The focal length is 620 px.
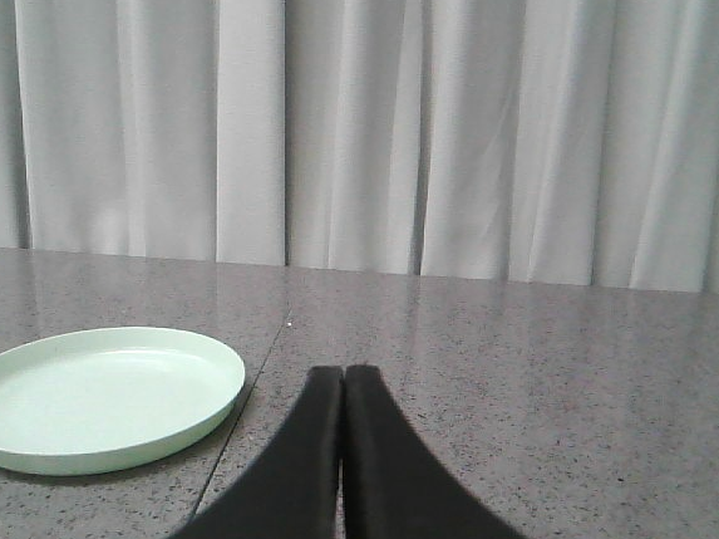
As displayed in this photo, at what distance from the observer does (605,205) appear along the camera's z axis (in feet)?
2.560

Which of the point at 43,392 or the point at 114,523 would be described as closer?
the point at 114,523

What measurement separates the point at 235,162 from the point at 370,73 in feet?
0.639

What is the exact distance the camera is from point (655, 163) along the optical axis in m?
0.748

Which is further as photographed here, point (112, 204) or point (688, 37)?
point (112, 204)

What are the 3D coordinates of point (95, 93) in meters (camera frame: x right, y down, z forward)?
(-0.324, -0.217, 0.756)

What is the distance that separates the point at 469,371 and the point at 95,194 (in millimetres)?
536

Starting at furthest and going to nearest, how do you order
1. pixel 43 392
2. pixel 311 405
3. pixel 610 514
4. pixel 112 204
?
pixel 112 204 > pixel 43 392 > pixel 610 514 > pixel 311 405

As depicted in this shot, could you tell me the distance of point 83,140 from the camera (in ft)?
2.514

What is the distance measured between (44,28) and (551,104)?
1.989 feet

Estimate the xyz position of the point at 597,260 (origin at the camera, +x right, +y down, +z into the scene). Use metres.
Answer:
(0.300, -0.011, 0.796)

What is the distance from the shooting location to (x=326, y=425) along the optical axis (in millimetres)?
92

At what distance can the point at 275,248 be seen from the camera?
0.783 metres

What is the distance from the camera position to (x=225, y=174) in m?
0.757

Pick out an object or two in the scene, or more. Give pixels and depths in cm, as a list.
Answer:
- plate (97,397): 43.1 cm

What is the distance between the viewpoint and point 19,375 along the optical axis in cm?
44.9

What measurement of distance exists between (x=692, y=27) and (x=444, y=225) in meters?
0.346

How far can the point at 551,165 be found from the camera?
74.7cm
